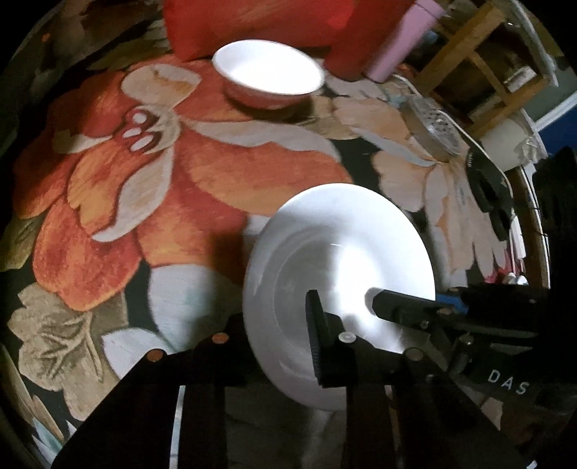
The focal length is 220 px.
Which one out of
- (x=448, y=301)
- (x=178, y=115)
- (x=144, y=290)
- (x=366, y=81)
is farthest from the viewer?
(x=366, y=81)

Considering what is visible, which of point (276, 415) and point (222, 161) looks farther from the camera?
point (222, 161)

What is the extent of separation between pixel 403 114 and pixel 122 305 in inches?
17.78

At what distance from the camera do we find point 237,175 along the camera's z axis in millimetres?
177

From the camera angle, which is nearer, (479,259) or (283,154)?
(283,154)

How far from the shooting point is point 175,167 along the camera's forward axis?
0.161m

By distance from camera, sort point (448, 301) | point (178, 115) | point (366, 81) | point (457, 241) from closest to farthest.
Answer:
point (448, 301) < point (178, 115) < point (457, 241) < point (366, 81)

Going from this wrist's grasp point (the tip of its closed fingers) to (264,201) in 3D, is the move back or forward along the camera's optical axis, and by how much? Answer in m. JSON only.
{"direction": "forward", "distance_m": 0.048}

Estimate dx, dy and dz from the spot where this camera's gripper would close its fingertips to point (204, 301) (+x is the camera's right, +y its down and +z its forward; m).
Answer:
(-0.058, 0.007, 0.013)

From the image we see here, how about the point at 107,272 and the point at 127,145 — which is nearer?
the point at 107,272

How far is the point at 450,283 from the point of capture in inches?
9.19

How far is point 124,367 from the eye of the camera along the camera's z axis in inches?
4.26

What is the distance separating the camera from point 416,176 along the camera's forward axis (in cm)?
26.4

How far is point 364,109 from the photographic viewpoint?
0.271 m

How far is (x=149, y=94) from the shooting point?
17.0cm

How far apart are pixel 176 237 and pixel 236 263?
0.049m

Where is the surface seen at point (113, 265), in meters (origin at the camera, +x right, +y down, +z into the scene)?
(-0.128, 0.018, 0.126)

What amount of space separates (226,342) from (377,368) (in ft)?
0.181

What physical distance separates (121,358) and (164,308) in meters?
0.055

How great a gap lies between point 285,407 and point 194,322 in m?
0.096

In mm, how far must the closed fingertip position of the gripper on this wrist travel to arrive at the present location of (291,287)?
8

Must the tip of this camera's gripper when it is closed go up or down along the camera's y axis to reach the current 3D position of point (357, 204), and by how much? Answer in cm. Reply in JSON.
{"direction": "up", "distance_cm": 5.6}

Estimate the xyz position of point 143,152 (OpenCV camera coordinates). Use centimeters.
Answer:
(-12.8, -7.8, 15.5)

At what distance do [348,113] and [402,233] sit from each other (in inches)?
8.35

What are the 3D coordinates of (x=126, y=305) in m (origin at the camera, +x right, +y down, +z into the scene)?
(-0.115, 0.046, 0.123)

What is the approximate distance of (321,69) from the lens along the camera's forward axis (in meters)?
0.275

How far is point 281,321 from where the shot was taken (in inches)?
4.94
